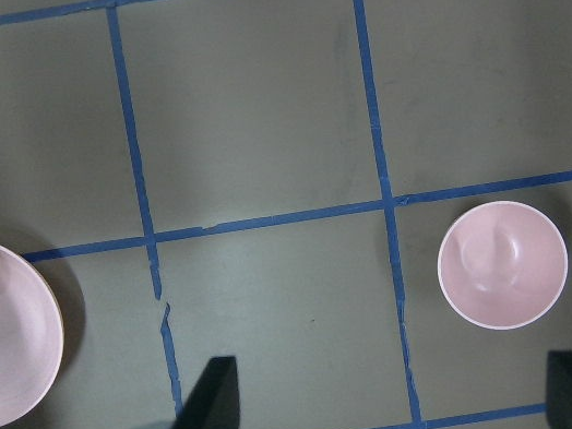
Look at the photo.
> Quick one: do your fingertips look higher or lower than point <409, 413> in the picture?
Higher
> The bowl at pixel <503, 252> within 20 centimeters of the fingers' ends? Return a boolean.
False
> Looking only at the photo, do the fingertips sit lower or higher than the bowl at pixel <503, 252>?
Lower
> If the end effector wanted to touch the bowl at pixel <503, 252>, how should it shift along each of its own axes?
13.9 centimeters to the right, 5.0 centimeters down and 35.2 centimeters forward
